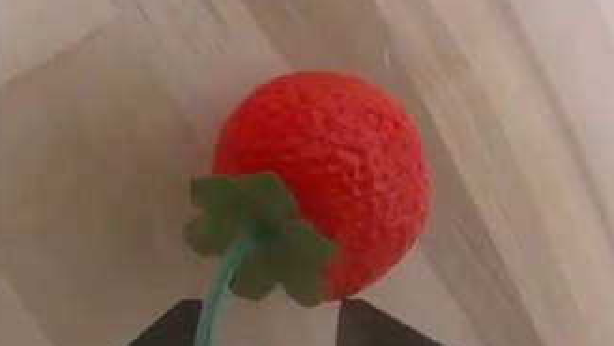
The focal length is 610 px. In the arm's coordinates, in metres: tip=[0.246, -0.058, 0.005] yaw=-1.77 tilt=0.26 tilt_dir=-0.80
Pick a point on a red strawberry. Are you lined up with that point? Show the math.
Red strawberry: at (330, 173)
Spot straight below the gripper: (258, 289)
Error right in the picture ≈ 0.005 m
Error up in the picture ≈ 0.027 m
Picture right, in the arm's axes = (cos(yaw), sin(yaw)) = (cos(-1.77), sin(-1.77)) = (-0.198, -0.980)
Picture up, in the arm's axes = (-sin(yaw), cos(yaw)) = (0.980, -0.198)
Move = error right × picture right + error up × picture up = 0.005 × (-0.198, -0.980) + 0.027 × (0.980, -0.198) = (0.025, -0.010) m
Target = tip + move = (0.246, -0.058) + (0.025, -0.010) = (0.271, -0.068) m
Distance to move = √(0.025² + (-0.010)²) = 0.027 m
Lined up (within 0.02 m)? 0.027 ≥ 0.02, so no
